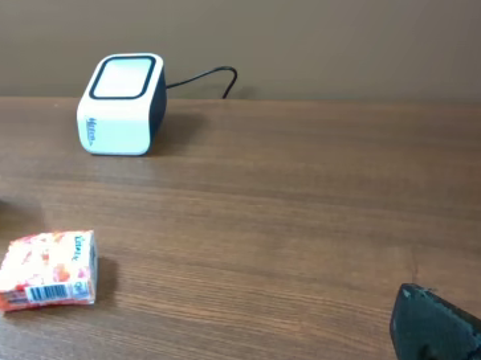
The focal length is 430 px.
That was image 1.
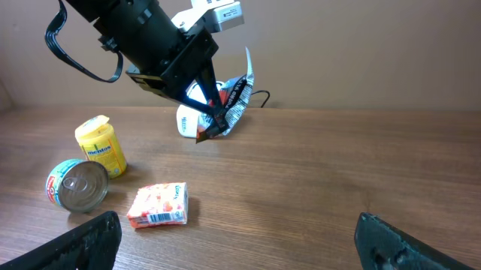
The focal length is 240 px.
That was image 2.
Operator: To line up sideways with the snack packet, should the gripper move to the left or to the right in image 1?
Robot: left
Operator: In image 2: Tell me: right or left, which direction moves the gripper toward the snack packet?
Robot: left
